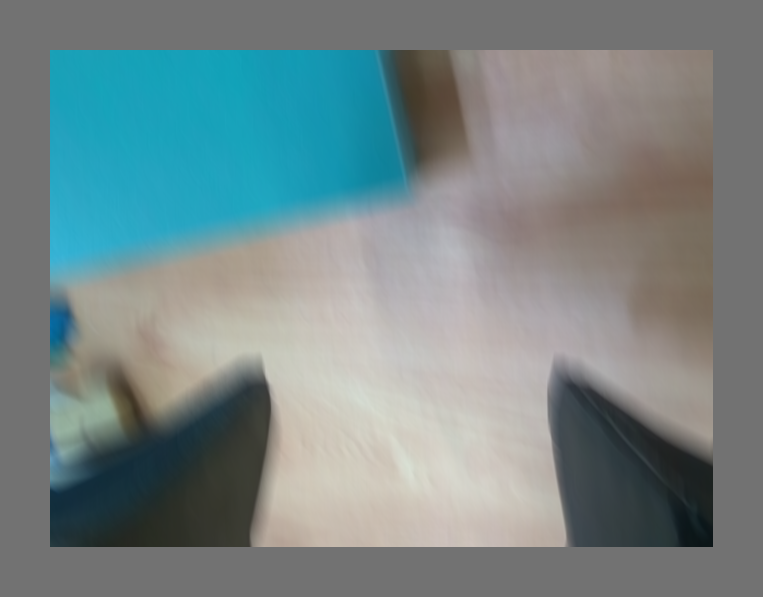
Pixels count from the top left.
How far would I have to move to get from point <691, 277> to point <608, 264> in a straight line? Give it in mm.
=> Measured point to point, point <691, 277> and point <608, 264> are 19 millimetres apart.
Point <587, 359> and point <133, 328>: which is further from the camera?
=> Comparing how far point <587, 359> and point <133, 328> are from the camera, the farther is point <133, 328>.
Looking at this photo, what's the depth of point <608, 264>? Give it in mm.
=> Point <608, 264> lies at roughly 161 millimetres from the camera.
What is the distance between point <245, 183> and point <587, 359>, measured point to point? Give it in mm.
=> Going straight from point <245, 183> to point <587, 359> covers 94 millimetres.
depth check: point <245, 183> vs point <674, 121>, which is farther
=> Looking at point <245, 183> and point <674, 121>, the one further back is point <245, 183>.
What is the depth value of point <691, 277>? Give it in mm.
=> The depth at point <691, 277> is 151 millimetres.
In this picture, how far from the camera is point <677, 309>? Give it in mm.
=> In this image, the depth of point <677, 309> is roughly 156 millimetres.
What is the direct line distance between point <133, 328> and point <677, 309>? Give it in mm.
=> Point <133, 328> and point <677, 309> sit about 206 millimetres from each other.
